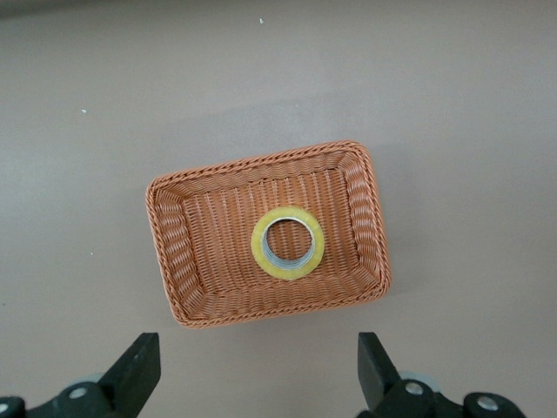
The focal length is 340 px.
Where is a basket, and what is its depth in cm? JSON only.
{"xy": [164, 252], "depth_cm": 51.0}
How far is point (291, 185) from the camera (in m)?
0.553
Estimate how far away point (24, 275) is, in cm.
59.3
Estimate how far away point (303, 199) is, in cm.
55.5
